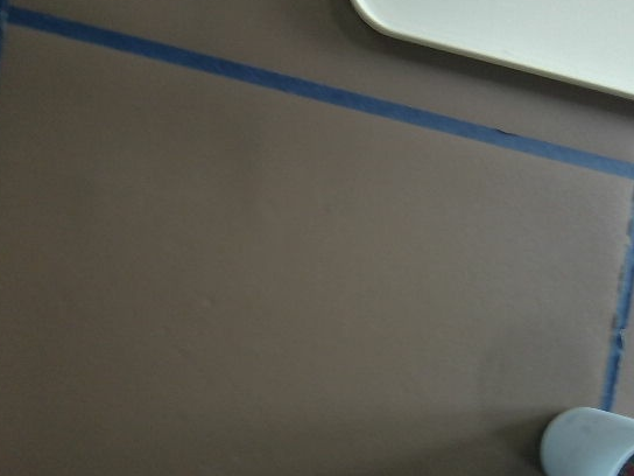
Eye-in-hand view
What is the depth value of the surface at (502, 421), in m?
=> 0.337 m.
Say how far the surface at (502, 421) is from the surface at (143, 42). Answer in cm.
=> 31.7 cm.
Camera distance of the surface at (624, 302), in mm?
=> 345 mm.
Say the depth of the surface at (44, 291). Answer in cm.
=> 31.6 cm.
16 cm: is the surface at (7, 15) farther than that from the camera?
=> Yes.
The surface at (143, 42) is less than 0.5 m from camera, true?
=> Yes.
